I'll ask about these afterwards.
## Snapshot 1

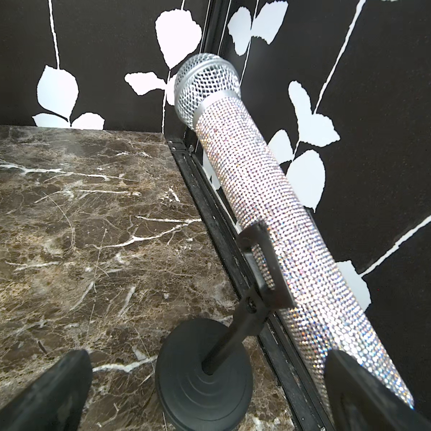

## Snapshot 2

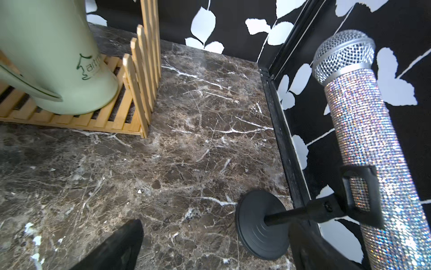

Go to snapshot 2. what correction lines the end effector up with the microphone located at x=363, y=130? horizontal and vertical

Right by 131 millimeters, then up by 35 millimeters.

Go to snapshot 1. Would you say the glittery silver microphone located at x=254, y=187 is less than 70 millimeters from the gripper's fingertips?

No.

